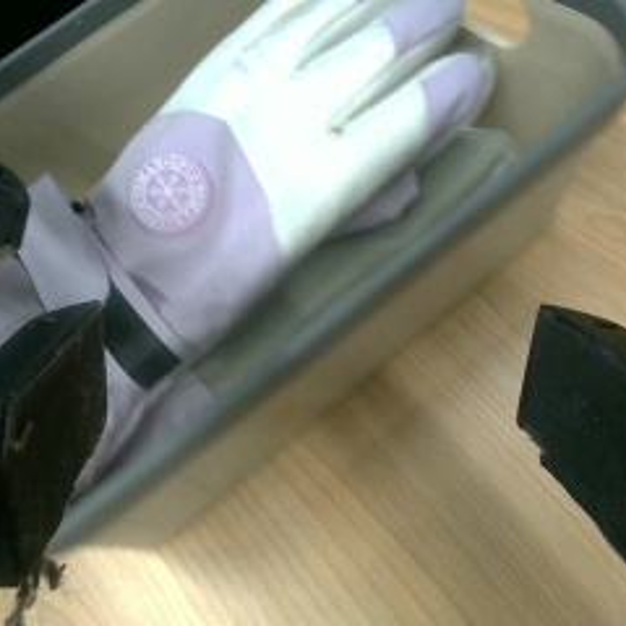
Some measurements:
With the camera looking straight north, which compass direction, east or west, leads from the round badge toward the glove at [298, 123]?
East.
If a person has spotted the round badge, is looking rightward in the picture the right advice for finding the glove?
Yes.
